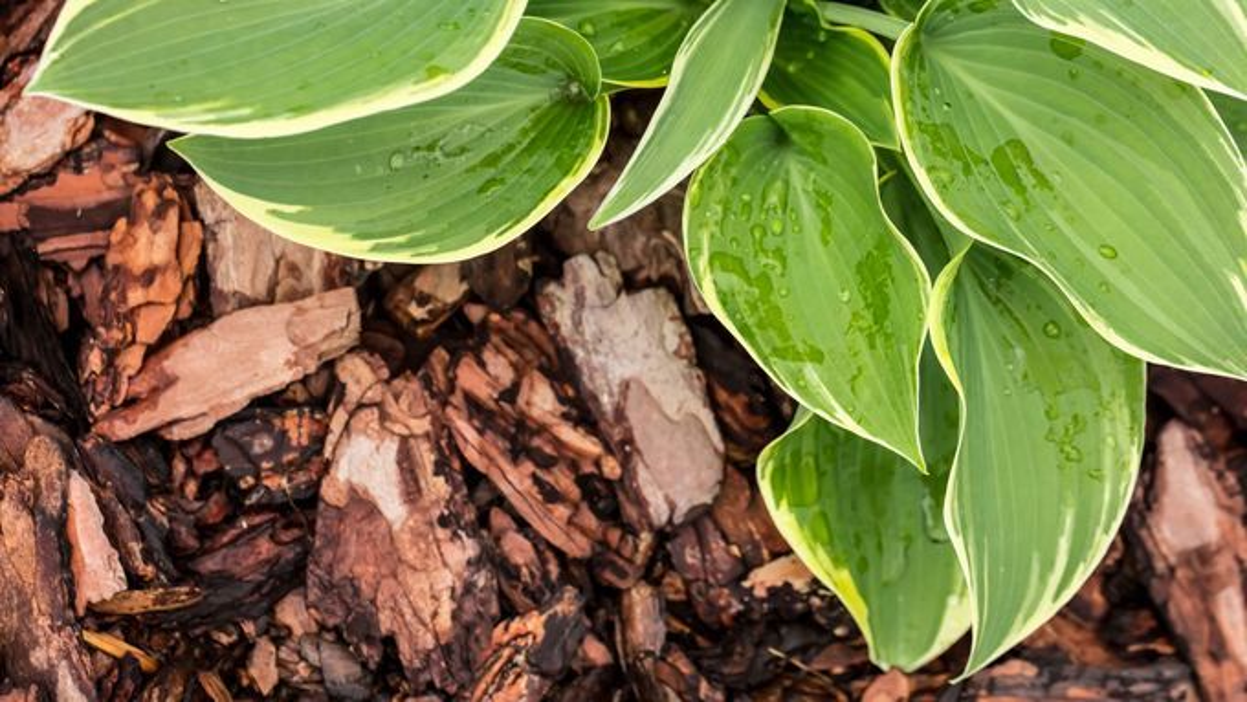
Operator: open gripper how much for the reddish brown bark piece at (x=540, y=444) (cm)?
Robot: Maybe 2.5 centimetres.
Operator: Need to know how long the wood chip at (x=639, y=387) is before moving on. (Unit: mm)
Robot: close to 64 millimetres
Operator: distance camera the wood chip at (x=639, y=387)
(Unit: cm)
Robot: Its depth is about 43.1 centimetres.
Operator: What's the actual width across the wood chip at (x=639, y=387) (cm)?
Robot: 2.6 centimetres wide.
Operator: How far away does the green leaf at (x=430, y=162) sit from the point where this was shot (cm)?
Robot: The green leaf at (x=430, y=162) sits about 38.9 centimetres away.
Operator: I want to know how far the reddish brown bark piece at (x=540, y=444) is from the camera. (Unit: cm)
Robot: Approximately 43.2 centimetres.
